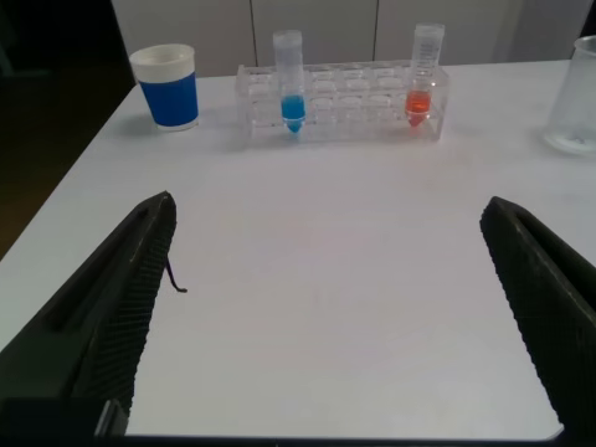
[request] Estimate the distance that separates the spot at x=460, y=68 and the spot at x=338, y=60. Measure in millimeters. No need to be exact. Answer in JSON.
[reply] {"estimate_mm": 763}
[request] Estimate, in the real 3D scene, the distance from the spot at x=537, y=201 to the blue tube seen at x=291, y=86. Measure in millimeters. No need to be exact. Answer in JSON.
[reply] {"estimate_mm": 282}
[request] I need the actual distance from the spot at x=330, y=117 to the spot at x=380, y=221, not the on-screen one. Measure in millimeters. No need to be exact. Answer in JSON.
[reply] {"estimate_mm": 159}
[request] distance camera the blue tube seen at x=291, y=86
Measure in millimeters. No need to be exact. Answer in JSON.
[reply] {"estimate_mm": 454}
